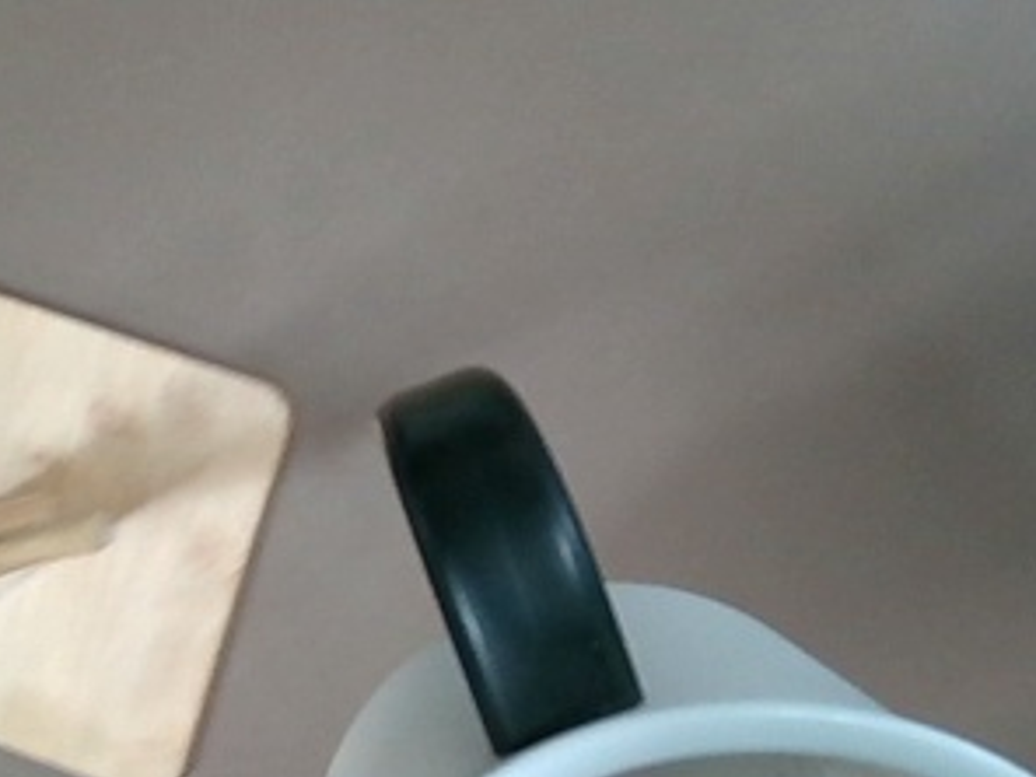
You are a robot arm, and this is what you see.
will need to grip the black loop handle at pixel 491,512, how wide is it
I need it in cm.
1.5 centimetres.
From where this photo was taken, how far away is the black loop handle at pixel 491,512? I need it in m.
0.133 metres.
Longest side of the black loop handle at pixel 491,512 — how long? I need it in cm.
3.7 centimetres.
